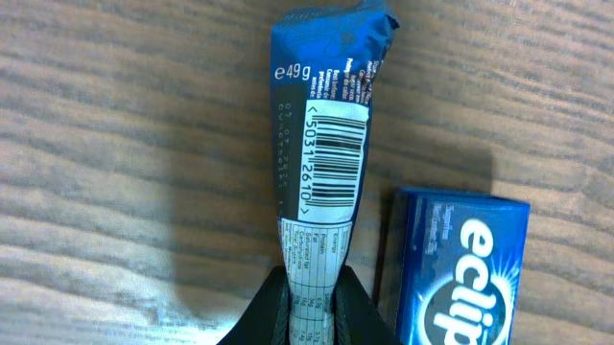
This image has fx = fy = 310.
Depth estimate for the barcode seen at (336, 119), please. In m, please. The camera is 0.077 m from the barcode seen at (336, 119).
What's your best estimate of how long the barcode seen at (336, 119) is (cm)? Best guess, 3.0 cm.
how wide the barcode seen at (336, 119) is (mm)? I'd say 15 mm.
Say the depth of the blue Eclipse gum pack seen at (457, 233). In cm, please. 9.0 cm from the camera.
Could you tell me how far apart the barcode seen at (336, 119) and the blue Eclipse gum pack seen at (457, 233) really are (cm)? Straight line: 4.9 cm.
